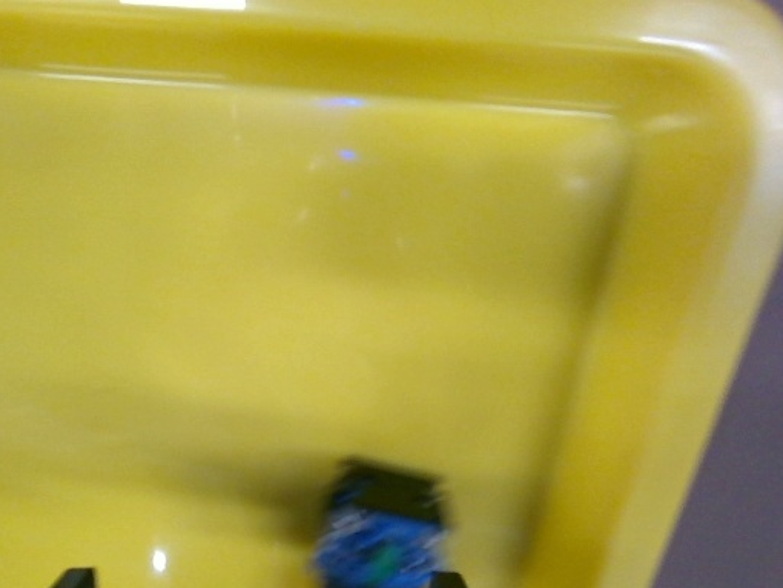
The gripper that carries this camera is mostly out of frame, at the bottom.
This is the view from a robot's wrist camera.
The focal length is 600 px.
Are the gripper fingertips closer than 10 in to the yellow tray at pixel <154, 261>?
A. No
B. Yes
B.

